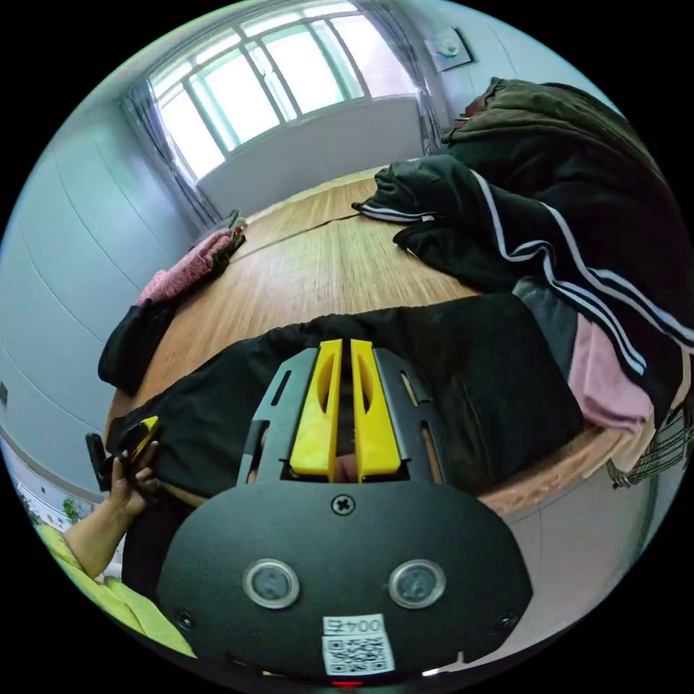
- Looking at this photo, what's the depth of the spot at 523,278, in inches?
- 9.0 inches
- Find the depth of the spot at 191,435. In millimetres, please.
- 248 millimetres
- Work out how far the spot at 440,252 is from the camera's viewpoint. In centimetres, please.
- 32.0 centimetres
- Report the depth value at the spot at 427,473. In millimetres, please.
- 56 millimetres
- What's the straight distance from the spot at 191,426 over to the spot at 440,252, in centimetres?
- 52.6 centimetres
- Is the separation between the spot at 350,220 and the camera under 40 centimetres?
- no
